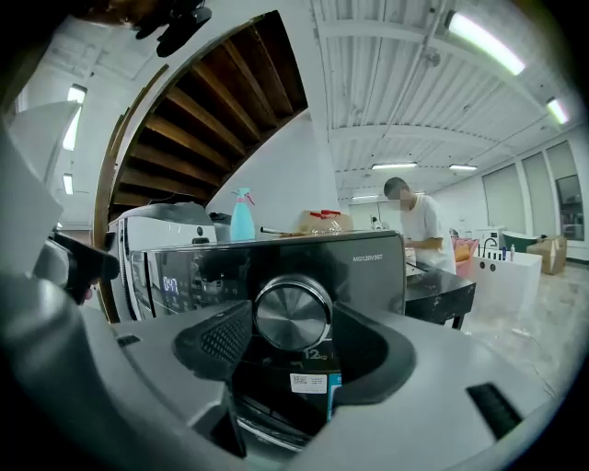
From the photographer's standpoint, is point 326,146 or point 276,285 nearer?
point 276,285

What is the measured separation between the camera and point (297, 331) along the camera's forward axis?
89 mm

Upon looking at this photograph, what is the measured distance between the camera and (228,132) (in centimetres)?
130.2

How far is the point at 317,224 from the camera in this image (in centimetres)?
95.7

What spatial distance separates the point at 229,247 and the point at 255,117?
6.364 feet

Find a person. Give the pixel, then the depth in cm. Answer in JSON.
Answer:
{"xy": [419, 225], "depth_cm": 79.6}

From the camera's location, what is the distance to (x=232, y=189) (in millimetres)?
1803

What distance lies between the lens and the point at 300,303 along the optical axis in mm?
90

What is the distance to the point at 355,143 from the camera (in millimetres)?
2623

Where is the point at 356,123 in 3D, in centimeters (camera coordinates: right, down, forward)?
(113.4, -202.6, 200.3)

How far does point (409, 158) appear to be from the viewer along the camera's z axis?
3043 mm

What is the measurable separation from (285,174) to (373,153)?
287.3 cm

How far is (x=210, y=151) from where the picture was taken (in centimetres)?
133.4

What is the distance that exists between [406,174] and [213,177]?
5.599 m

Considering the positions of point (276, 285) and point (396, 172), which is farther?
point (396, 172)

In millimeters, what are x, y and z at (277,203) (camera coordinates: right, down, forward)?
(-226, -388, 1746)

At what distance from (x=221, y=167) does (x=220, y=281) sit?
197.0cm

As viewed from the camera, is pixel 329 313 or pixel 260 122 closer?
pixel 329 313
